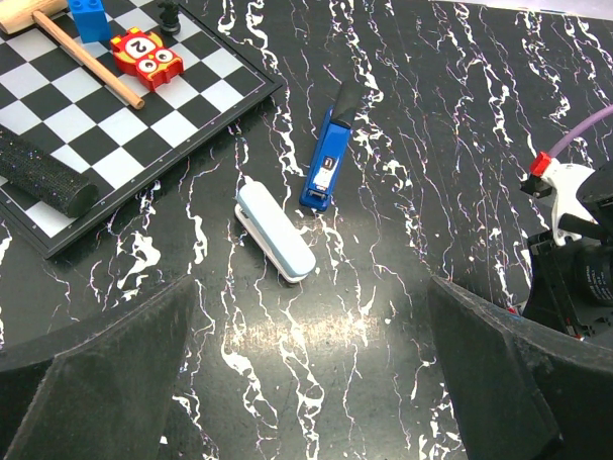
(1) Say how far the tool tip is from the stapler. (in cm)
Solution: Close to 29.3 cm.
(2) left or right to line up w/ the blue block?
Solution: Pretty sure it's left.
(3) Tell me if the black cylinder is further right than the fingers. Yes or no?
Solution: No
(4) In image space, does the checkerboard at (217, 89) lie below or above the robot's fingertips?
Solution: The checkerboard at (217, 89) appears above the robot's fingertips in the shot.
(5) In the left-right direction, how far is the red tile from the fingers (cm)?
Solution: About 18.3 cm left, I think.
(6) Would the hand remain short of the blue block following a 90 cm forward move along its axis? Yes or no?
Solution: No
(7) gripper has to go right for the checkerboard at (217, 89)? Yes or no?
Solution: No
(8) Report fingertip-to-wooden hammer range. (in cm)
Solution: The fingertips are 41.7 cm from the wooden hammer.
